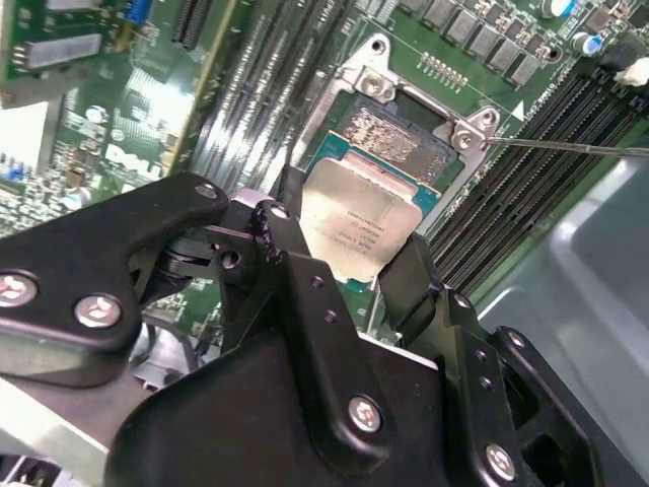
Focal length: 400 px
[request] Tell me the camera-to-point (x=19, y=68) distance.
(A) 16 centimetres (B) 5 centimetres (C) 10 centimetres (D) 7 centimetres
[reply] (C) 10 centimetres
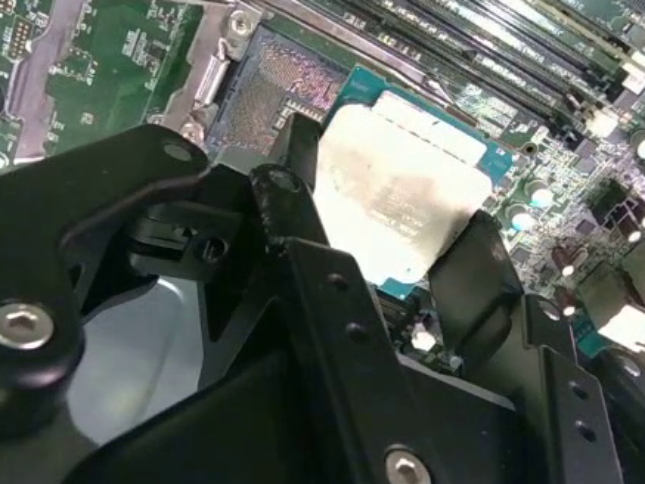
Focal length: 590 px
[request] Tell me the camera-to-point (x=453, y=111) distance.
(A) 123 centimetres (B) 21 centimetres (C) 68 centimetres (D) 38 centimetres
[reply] (B) 21 centimetres
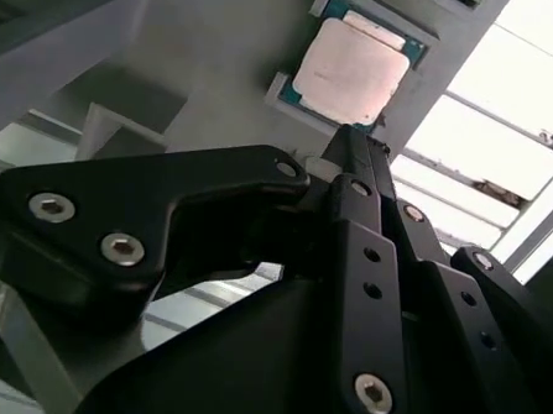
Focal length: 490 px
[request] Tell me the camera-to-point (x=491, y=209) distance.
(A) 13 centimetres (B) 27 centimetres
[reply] (B) 27 centimetres
